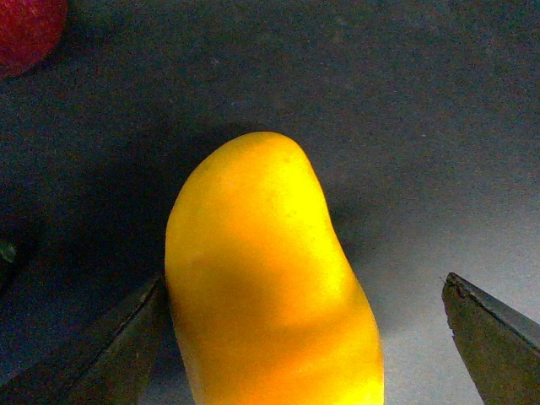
what's the forward distance to the red fruit from the fingertips along the approach axis
A rough figure will do.
About 0.06 m.
Which way should the end effector shift to line up with the red fruit, left or right?
Left, I think.
How much do I need to move up or down, in my own frame, to center the gripper on the red fruit? A rough figure will do.
That's 0.07 m up, gripper frame.
What is the separation between the fingertips and the mango? A rough figure will do.
It measures 0.02 m.
